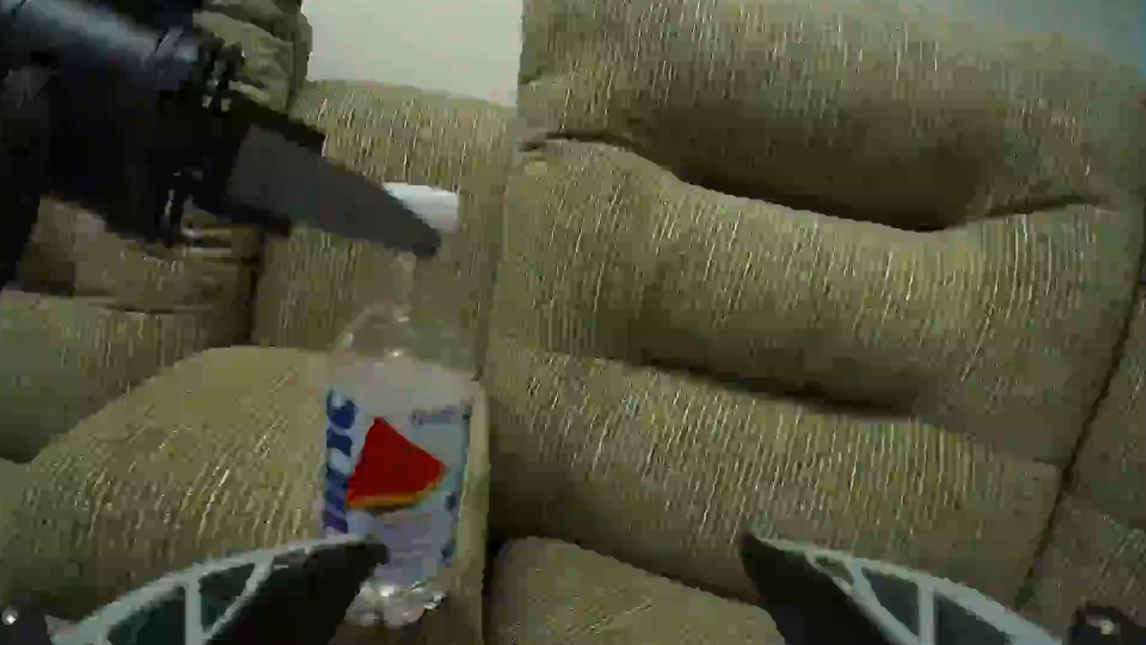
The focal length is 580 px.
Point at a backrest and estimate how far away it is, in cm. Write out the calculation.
Position in the image: (822, 249)
Edges: (503, 230), (1110, 364)
Size in pixels = sqrt((1110 - 503)**2 + (364 - 230)**2) = 622 px
True size ~ 63.7 cm
Depth = focal length * true size / size in pixels = 580 * 63.7 / 622 = 59.4 cm
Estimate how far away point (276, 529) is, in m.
0.33
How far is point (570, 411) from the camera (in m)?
0.61
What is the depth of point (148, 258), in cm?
56.6
